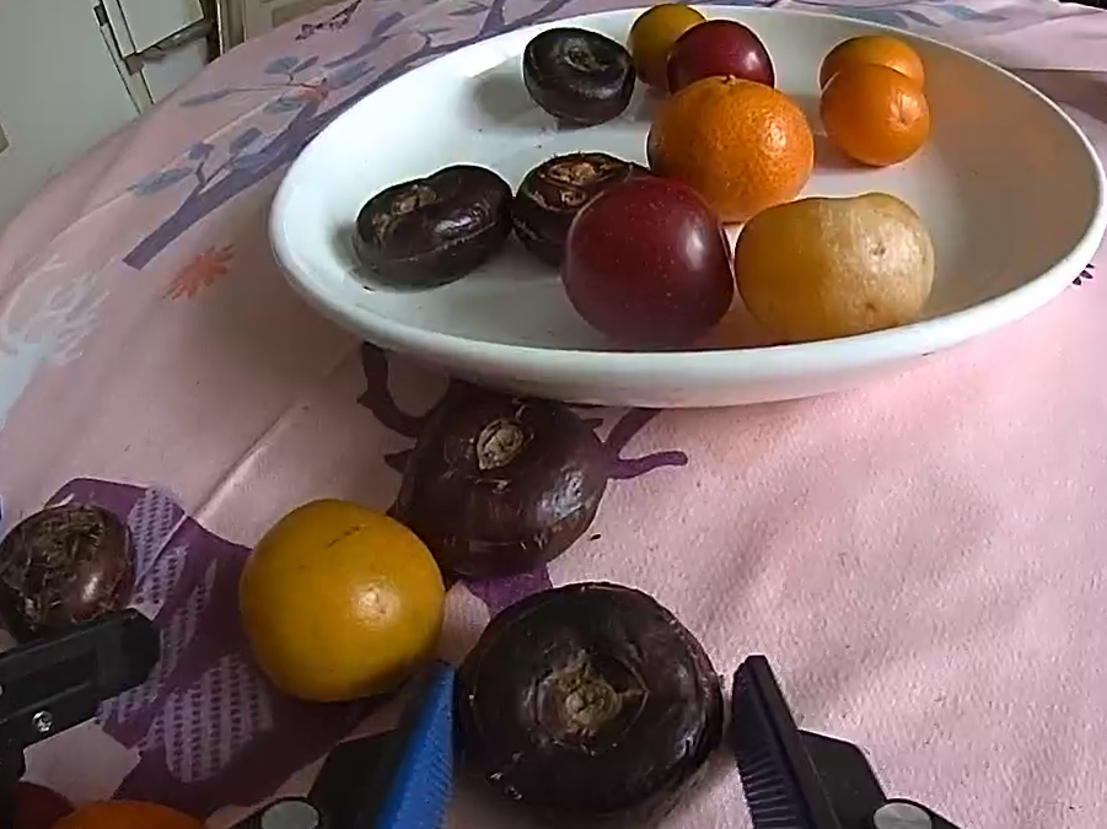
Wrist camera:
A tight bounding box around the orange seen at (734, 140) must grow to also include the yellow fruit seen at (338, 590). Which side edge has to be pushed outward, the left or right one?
Left

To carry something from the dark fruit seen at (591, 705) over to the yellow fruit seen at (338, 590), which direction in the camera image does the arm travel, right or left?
Left

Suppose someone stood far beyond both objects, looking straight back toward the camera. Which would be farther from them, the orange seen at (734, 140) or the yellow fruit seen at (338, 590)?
The yellow fruit

